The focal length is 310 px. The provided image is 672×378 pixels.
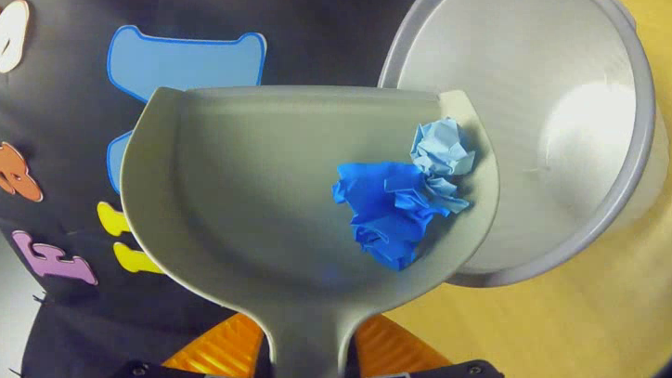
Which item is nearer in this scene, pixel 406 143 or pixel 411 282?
pixel 411 282

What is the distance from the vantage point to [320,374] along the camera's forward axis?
9.3 cm

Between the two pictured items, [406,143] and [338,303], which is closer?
[338,303]

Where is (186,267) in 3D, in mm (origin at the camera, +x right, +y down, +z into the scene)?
(-65, 39, 119)

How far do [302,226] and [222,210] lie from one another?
4.5 cm

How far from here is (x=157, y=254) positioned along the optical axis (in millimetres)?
112

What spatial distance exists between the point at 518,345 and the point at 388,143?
0.33 m

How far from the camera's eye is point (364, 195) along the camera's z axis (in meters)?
0.15

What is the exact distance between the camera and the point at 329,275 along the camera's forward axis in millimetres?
146

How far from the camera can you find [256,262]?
147 millimetres

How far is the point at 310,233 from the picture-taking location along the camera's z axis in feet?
0.51

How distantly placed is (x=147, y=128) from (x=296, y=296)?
0.13 metres

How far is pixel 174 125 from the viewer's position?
0.552 feet

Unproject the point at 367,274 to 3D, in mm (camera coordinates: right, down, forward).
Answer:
(16, 47, 146)

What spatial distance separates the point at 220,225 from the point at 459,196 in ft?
0.42

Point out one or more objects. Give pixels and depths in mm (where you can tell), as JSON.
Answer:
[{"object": "white plastic bin", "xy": [530, 110]}, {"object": "pale plastic dustpan", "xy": [270, 202], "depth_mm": 161}]

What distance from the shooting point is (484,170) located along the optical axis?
14.6 cm
